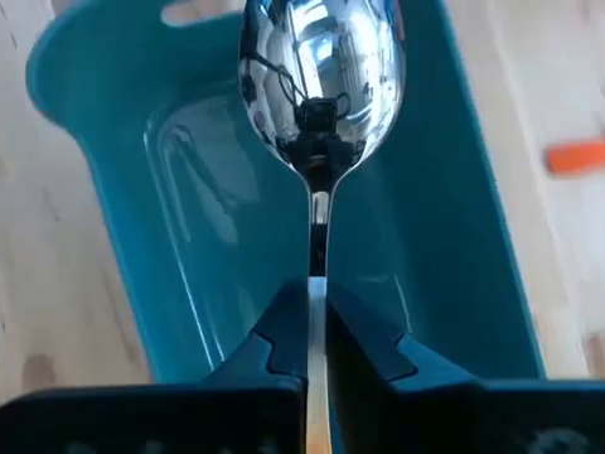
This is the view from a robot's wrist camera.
How long would a straight line from the surface at (107, 309) to the shiny metal spoon at (318, 76) be, in cm?
=> Somewhere around 17.5 centimetres.
Next: the surface at (209, 324) or the shiny metal spoon at (318, 76), which is closer to the camera?
=> The shiny metal spoon at (318, 76) is nearer.
30 centimetres: is the surface at (115, 343) farther than that from the camera?
=> no
